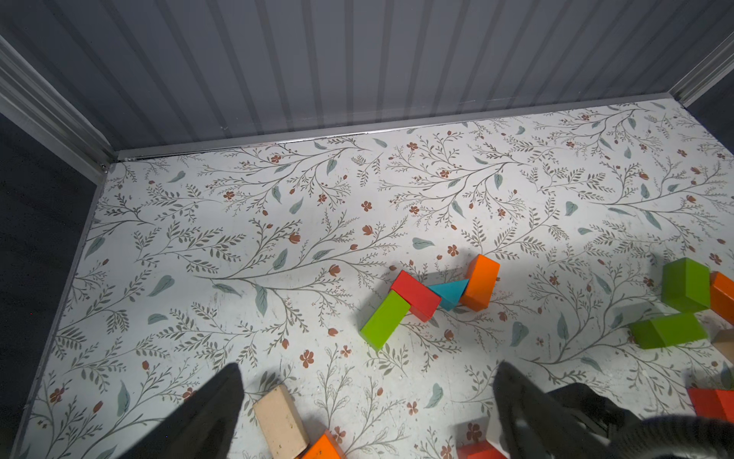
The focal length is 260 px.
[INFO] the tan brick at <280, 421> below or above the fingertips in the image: below
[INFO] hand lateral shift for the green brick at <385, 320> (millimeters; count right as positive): +21
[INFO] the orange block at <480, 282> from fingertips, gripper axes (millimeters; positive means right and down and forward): +143, +114, +198
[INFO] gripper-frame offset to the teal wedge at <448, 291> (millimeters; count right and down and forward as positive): +100, +119, +187
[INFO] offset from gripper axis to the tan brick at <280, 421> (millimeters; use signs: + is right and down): -85, +182
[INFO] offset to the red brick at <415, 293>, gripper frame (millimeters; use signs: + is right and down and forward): +60, +120, +185
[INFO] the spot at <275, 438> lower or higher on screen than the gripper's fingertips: lower
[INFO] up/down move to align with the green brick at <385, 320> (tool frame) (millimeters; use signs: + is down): +134
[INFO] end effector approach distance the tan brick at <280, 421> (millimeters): 82
